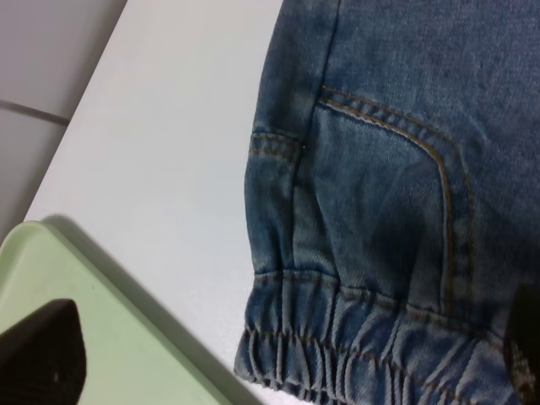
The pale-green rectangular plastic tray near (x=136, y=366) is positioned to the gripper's left.
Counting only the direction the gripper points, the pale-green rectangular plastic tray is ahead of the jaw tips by 99 millimeters.
